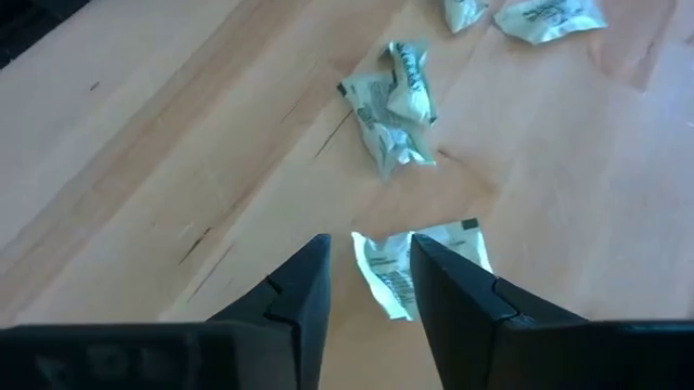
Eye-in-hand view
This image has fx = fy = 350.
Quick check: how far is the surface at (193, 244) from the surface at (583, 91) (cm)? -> 20.1 centimeters
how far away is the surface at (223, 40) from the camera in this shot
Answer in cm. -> It's 17.9 centimeters away.
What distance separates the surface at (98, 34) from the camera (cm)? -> Somewhere near 17.6 centimeters.
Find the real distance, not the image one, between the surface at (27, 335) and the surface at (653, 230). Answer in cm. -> Roughly 20.6 centimeters.
